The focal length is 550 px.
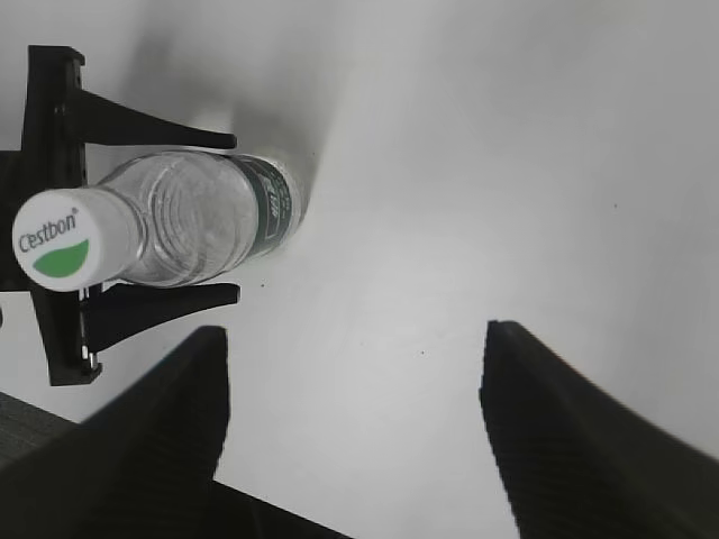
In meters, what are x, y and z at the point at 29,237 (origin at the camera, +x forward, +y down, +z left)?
(0.172, -0.004, 0.103)

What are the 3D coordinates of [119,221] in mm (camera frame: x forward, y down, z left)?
(179, -9, 78)

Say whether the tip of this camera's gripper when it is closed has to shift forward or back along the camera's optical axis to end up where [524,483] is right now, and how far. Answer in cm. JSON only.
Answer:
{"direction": "back", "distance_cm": 2.3}

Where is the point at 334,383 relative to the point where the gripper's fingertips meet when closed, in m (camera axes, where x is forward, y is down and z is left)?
(0.232, 0.061, 0.017)

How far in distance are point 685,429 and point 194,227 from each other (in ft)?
0.96

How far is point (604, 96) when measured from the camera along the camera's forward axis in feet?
0.97

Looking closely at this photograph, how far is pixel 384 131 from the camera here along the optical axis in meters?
0.32

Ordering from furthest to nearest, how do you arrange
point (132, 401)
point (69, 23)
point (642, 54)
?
point (69, 23)
point (642, 54)
point (132, 401)

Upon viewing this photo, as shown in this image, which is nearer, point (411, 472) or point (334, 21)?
point (334, 21)

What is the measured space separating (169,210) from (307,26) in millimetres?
165

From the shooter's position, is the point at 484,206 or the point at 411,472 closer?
the point at 484,206

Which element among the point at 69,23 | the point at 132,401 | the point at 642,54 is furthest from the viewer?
the point at 69,23

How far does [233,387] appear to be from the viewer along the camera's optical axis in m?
0.37

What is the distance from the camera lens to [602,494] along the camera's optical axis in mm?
68

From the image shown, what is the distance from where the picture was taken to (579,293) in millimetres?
316

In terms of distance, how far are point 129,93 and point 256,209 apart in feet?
0.50

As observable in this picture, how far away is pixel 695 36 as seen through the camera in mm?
285

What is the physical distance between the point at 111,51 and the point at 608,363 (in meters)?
0.35

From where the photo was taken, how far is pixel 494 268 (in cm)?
32.3

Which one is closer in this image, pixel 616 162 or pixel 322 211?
pixel 616 162

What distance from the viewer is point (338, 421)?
357 mm

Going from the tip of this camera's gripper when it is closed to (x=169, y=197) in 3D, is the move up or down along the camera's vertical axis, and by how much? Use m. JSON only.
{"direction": "up", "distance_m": 0.045}

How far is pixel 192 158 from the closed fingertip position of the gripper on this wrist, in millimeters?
146

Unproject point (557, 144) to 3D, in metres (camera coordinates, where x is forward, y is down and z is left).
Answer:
(0.305, -0.058, -0.108)

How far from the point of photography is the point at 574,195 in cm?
30.8

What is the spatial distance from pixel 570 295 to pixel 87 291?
256mm

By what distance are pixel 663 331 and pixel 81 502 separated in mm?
320
